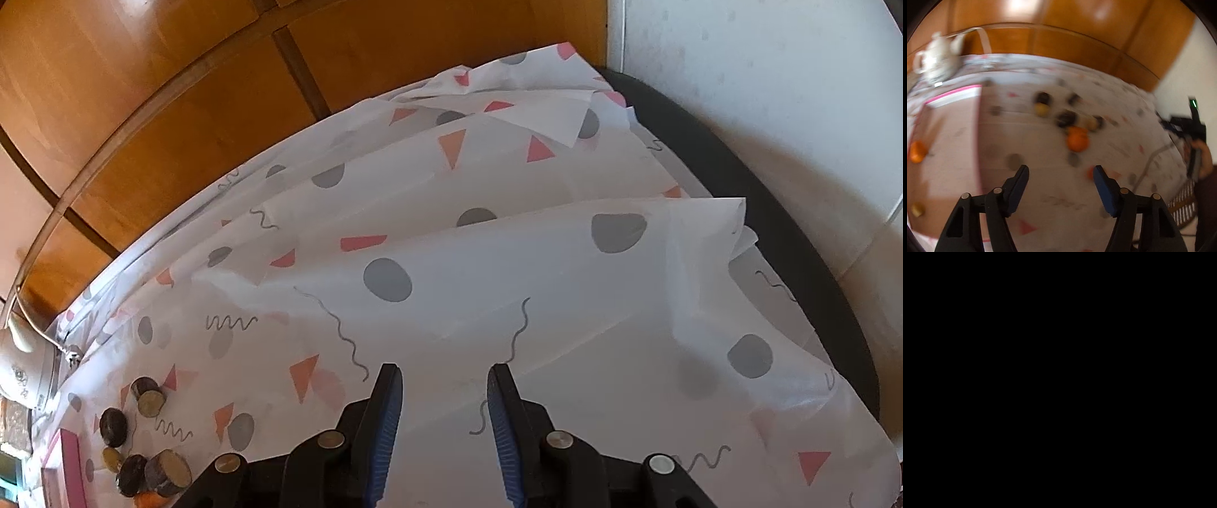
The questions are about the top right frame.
- Tell me the distance from the camera to the patterned tablecloth at (1043, 147). In mm, please.
- 209mm
- Where along the depth axis is the spot at pixel (1010, 184), counting from the camera (mm)?
- 78mm
- What's the distance to the spot at pixel (1011, 110) from the camera position (mm)?
- 234mm
- Depth of the spot at pixel (1091, 103) from the viewer (mm)?
- 340mm
- Find the depth of the spot at pixel (1160, 112). In mm, please.
- 549mm
- Depth of the spot at pixel (1087, 171) from the viewer (mm)?
- 206mm
- Which is more close to camera, the spot at pixel (1135, 131) or the spot at pixel (1128, 56)?
- the spot at pixel (1135, 131)
